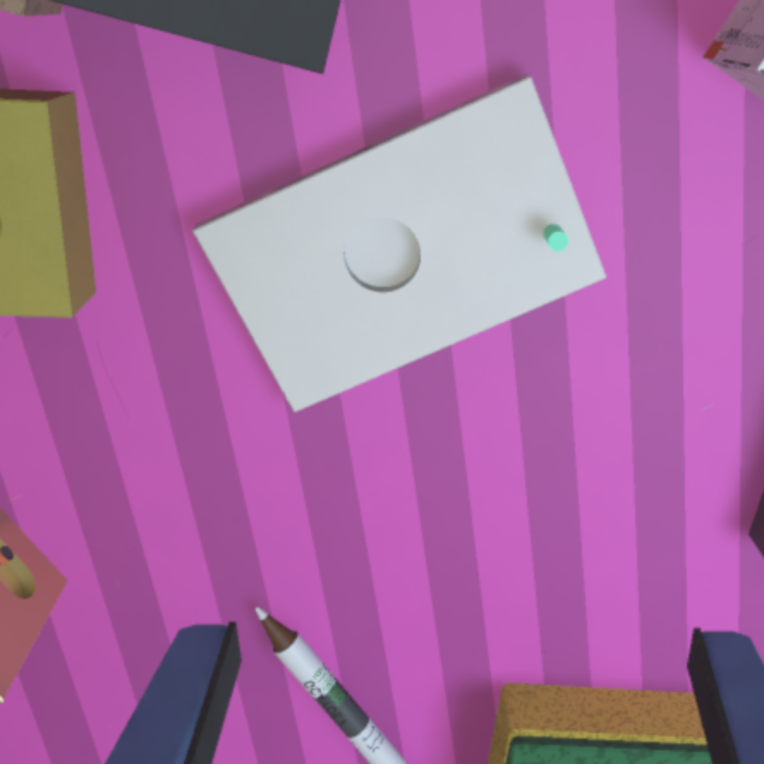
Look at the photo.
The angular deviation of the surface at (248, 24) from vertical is 66°.
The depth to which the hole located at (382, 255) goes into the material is 0.006 m.
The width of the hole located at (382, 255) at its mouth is 0.022 m.
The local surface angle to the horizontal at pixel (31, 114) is 0°.
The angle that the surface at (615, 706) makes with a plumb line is 0°.
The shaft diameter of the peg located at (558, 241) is 0.006 m.
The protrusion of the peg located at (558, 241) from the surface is 0.010 m.
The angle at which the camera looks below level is 68°.
